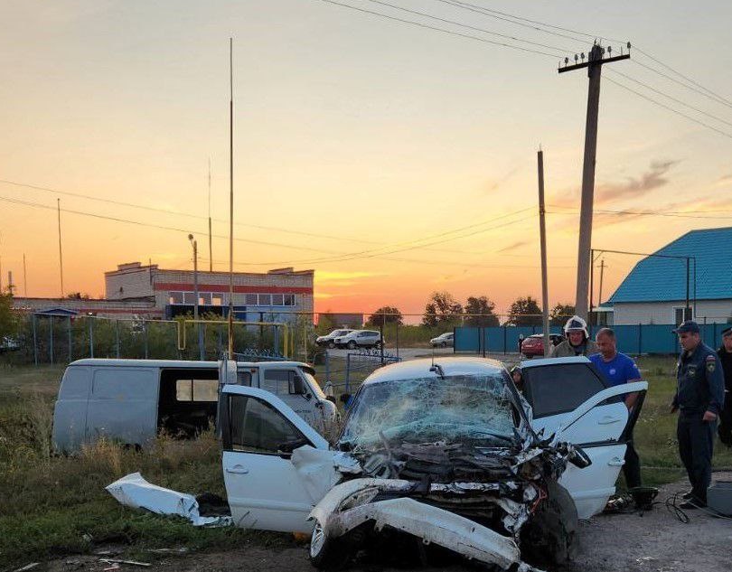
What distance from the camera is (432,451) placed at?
18.9 feet

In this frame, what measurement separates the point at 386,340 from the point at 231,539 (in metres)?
45.7

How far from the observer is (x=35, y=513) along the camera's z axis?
306 inches

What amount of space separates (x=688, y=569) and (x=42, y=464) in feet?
25.0

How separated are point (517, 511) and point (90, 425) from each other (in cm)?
845

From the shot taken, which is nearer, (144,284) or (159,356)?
(159,356)

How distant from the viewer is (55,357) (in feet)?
106

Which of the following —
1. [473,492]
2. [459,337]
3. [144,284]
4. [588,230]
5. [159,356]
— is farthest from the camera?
[144,284]

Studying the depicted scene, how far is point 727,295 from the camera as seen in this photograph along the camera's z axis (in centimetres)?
4699

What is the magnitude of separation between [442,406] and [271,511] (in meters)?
1.64

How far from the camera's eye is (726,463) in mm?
10083

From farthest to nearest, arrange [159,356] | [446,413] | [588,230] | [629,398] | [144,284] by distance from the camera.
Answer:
[144,284] > [159,356] > [588,230] > [629,398] > [446,413]

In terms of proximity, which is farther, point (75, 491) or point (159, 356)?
point (159, 356)

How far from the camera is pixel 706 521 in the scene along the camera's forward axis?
697cm

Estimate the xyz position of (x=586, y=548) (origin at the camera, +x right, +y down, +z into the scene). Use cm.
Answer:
(176, 209, 620)

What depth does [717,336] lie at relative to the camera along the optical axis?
39.5 m

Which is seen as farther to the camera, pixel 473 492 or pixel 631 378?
pixel 631 378

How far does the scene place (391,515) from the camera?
507 cm

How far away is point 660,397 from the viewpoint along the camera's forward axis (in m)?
19.3

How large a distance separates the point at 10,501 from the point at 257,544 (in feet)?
10.4

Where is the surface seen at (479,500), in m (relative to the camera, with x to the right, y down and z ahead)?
(0.76, 1.43, 5.18)

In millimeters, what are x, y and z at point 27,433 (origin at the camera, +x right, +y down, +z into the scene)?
(-5254, 2289, 12014)

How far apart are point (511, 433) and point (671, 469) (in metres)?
4.71
